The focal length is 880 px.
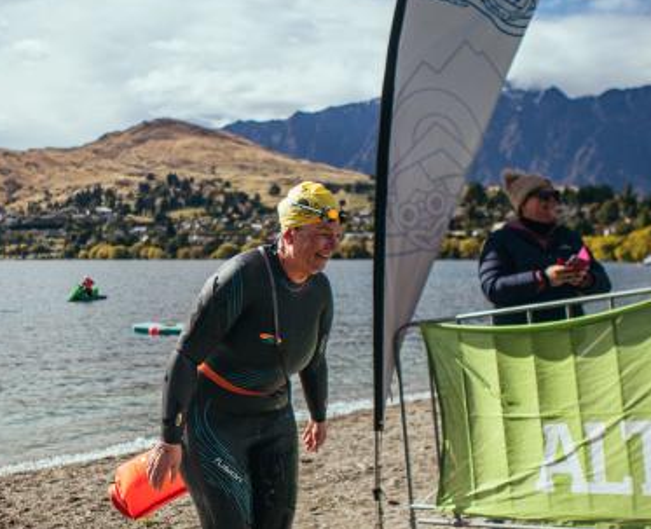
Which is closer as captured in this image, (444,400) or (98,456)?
(444,400)

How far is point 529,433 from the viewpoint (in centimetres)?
641

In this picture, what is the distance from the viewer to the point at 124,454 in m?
14.5

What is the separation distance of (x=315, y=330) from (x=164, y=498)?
1275 mm

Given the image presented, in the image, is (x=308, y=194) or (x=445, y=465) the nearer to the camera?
(x=308, y=194)

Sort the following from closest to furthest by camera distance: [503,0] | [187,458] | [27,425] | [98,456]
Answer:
[187,458], [503,0], [98,456], [27,425]

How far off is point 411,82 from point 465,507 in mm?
3204

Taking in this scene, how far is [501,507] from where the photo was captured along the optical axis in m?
6.52

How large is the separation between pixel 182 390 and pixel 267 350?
1.62 ft

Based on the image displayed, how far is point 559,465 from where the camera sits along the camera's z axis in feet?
20.6

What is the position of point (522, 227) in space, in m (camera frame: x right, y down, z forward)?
(1.53, -0.28, 6.99)

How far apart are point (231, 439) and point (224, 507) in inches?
13.2

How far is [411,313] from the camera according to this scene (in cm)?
683

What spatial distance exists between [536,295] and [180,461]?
11.2ft

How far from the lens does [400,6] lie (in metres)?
6.43

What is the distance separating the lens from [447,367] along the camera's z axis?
6.83 m

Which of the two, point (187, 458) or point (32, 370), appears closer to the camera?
point (187, 458)

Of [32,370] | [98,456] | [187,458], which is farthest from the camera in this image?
[32,370]

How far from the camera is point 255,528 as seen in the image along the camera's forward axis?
461cm

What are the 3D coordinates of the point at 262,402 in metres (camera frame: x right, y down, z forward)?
(-0.33, 0.72, 4.56)

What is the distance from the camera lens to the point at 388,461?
11.5 metres

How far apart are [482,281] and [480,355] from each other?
0.67 m

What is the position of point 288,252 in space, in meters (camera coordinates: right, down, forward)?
(-0.19, -0.06, 4.49)
